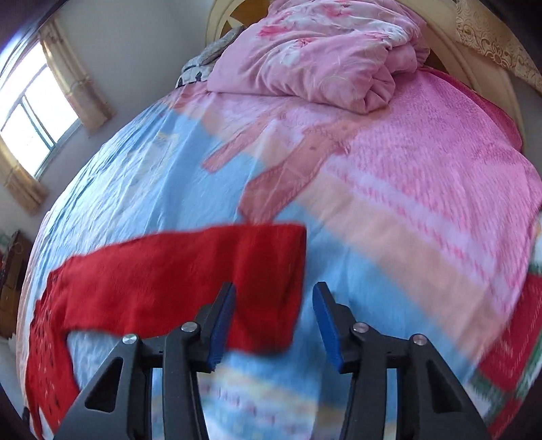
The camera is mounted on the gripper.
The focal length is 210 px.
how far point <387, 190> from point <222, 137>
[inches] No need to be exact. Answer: 10 inches
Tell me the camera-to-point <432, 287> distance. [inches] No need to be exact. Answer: 4 inches
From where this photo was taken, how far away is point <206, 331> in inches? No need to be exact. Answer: 3 inches
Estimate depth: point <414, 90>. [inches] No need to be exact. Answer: 10 inches
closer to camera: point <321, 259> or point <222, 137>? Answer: point <321, 259>
